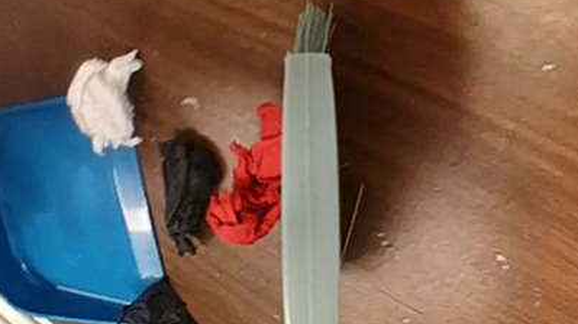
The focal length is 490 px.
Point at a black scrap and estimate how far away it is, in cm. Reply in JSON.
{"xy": [193, 171], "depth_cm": 20.0}
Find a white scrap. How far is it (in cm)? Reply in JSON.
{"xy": [97, 96], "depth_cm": 19.8}
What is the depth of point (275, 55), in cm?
18.1
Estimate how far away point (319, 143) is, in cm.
9.0
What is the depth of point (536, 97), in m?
0.16
